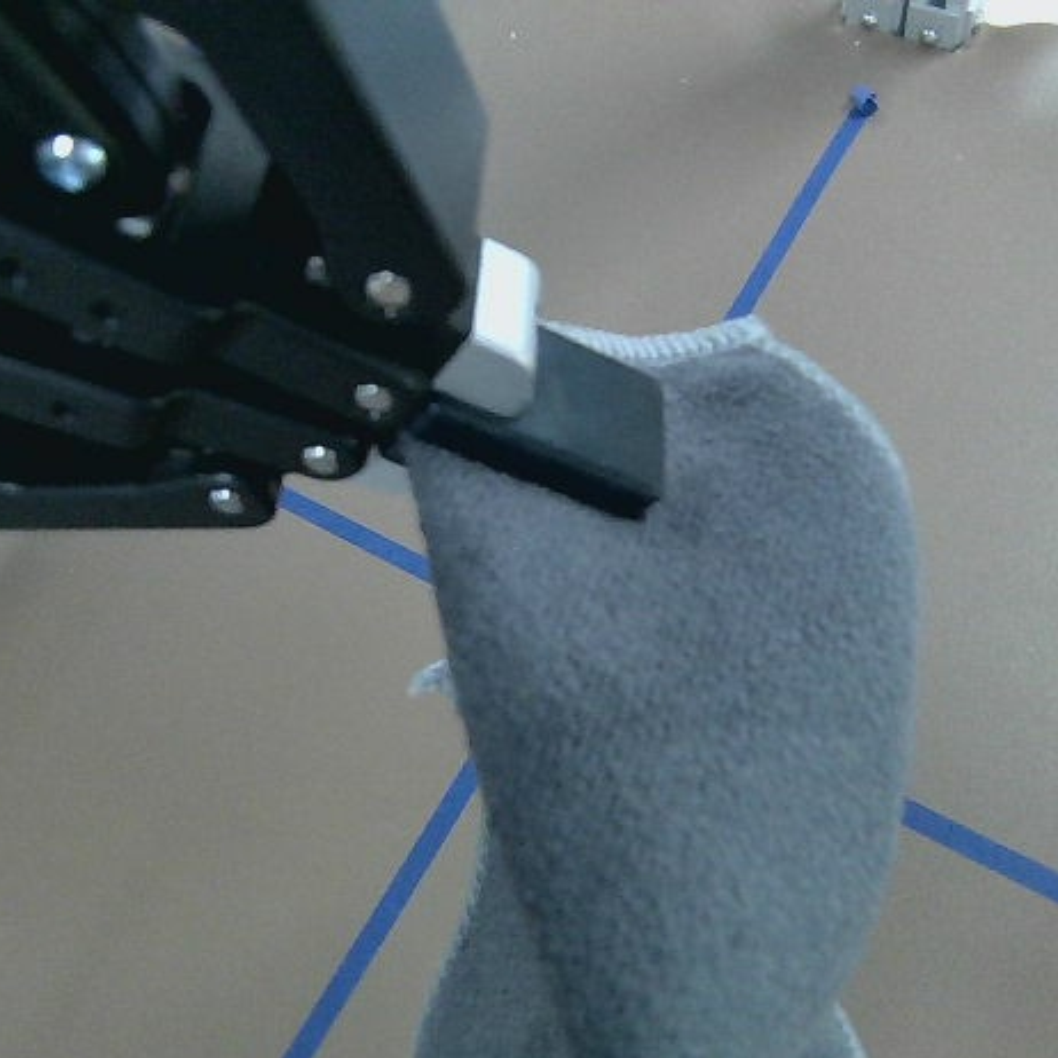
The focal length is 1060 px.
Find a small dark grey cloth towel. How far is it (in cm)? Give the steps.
Location: (683, 681)
Endpoints: (460, 712), (909, 709)
Span in the image = sqrt((909 - 460)^2 + (712 - 709)^2) = 449 px
Physical span: about 7.0 cm
Depth = focal length * physical span / span in the image = 1060 * 7.0 / 449 = 16.5 cm
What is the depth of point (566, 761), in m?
0.148
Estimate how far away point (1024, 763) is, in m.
0.403
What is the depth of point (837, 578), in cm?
16.5
